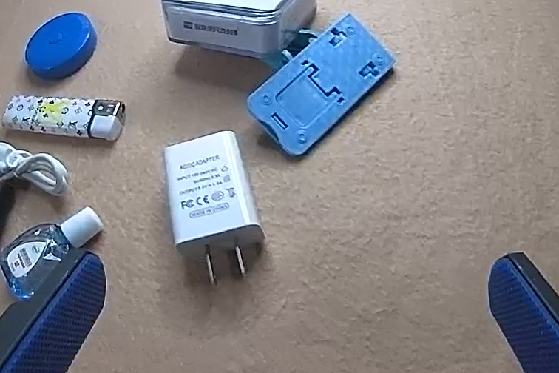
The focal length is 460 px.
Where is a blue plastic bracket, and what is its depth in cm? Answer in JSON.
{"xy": [320, 86], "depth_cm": 22.2}
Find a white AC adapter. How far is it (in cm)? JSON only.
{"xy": [211, 192], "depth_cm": 18.3}
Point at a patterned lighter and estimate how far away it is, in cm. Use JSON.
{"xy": [64, 118], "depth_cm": 22.6}
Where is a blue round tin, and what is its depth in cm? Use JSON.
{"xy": [60, 46], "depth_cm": 25.4}
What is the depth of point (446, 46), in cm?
24.5
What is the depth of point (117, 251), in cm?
19.4
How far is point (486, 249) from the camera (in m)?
0.181
